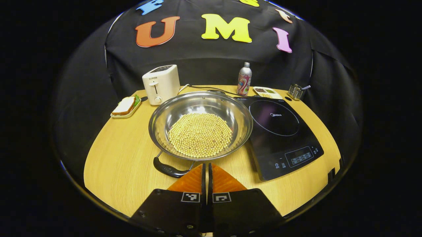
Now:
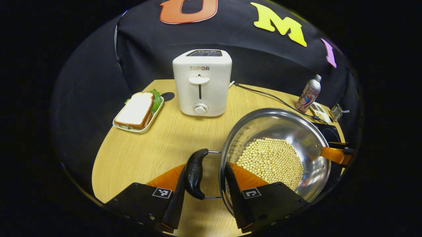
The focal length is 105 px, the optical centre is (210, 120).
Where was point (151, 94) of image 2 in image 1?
[133, 97]
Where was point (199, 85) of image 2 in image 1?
[154, 86]
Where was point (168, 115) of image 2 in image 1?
[143, 107]
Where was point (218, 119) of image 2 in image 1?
hidden
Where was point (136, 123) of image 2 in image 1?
[125, 111]
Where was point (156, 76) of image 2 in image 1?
[136, 87]
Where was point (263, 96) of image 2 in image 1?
[207, 90]
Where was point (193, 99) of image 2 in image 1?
[153, 94]
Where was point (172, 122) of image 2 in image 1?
[145, 110]
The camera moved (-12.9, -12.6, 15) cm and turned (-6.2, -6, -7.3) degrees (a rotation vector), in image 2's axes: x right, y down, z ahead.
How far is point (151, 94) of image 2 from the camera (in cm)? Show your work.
In image 1: (133, 97)
Lens distortion: too large to triangulate
Depth ≈ 25.5 cm
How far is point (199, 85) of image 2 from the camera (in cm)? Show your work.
In image 1: (154, 86)
Lens distortion: too large to triangulate
Depth ≈ 18.4 cm
